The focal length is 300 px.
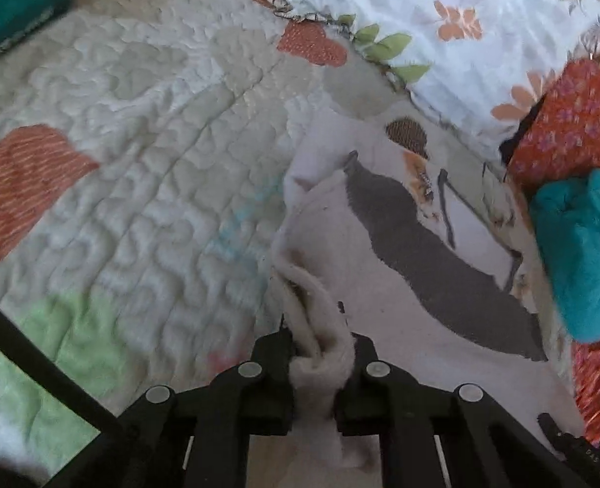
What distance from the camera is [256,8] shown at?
9.97 inches

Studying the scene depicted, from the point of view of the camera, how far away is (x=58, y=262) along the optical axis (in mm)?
113

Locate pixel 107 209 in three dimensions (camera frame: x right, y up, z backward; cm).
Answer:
(-10.4, 1.7, -13.7)

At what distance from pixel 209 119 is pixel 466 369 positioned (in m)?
0.266

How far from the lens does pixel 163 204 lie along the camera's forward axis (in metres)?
0.160

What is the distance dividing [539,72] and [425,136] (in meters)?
0.221

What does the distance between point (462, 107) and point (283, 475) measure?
0.446m

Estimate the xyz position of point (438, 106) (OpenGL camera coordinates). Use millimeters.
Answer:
(188, 186, -347)

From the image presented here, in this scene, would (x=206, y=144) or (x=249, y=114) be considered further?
(x=249, y=114)

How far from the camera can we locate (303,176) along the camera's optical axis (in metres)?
0.218

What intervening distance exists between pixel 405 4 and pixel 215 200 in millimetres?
331

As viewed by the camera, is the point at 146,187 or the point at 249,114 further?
the point at 249,114

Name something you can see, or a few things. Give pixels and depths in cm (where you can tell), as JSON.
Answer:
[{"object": "white floral pillow", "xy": [440, 1], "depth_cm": 25.2}, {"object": "red floral cushion", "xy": [586, 138]}, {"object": "quilted bed cover", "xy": [146, 177], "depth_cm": 15.7}, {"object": "small pale pink fleece garment", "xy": [416, 295]}]

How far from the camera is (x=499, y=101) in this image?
318mm

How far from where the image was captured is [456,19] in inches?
10.27

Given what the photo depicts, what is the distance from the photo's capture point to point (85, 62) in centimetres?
14.6

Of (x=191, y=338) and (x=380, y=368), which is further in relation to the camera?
(x=191, y=338)

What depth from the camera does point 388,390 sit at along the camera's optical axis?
6.8cm
